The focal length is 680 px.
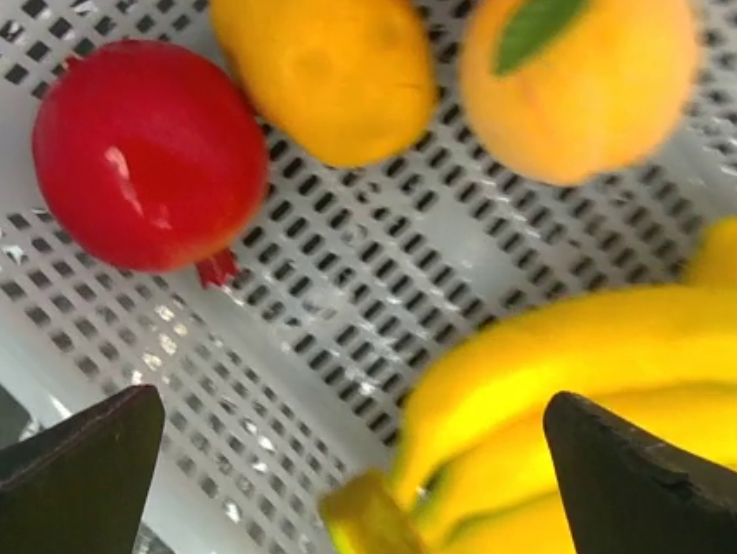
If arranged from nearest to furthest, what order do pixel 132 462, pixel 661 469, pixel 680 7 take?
pixel 661 469
pixel 132 462
pixel 680 7

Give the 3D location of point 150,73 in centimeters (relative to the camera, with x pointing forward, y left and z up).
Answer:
(21.1, 6.7, 6.2)

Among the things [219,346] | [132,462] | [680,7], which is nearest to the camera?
[132,462]

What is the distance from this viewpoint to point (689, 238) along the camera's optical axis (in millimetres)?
292

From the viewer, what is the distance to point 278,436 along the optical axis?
25.5cm

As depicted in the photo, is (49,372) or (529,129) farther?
(529,129)

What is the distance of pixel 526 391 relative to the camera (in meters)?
0.245

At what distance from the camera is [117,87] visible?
20.7cm

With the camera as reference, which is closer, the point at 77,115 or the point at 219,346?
the point at 77,115

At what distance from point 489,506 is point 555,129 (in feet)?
0.442

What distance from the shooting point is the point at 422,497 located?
0.250 m

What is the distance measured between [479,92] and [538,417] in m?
0.117

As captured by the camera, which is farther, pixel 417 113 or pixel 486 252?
pixel 486 252

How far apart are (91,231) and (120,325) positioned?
3.3cm

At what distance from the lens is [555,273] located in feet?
0.958

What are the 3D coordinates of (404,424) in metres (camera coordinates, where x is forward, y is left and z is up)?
(0.261, -0.014, -0.058)

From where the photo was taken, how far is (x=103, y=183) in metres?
0.208

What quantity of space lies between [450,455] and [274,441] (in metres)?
0.066

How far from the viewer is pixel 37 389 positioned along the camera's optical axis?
0.613ft

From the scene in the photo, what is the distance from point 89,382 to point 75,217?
0.055 metres

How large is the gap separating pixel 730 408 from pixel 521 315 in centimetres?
7.9

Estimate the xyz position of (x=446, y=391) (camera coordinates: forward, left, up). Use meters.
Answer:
(0.255, -0.030, -0.044)

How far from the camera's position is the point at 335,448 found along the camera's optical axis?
281 millimetres
